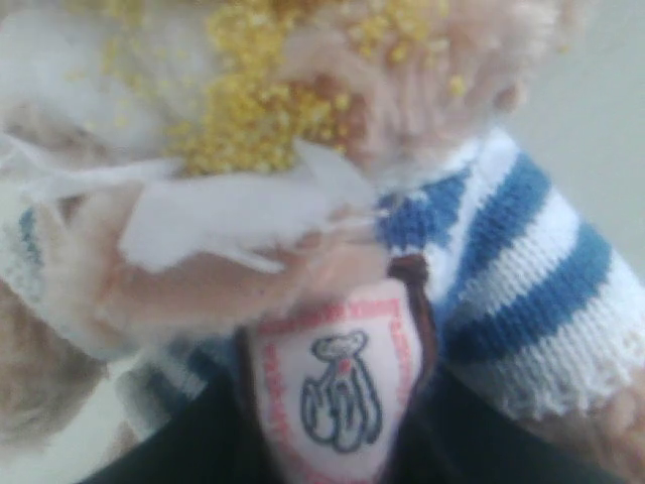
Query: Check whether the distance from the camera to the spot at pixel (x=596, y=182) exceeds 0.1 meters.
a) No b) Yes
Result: b)
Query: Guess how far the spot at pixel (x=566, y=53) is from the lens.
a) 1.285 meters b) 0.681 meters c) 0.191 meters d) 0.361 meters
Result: c)
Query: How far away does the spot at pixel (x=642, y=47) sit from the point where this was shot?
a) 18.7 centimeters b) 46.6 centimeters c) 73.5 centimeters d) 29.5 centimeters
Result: a)
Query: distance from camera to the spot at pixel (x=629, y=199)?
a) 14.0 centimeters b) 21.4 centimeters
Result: b)
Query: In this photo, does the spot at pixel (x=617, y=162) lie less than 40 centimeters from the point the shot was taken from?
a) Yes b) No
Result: a)
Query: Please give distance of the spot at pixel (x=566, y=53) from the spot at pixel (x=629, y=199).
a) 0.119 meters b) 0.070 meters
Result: b)
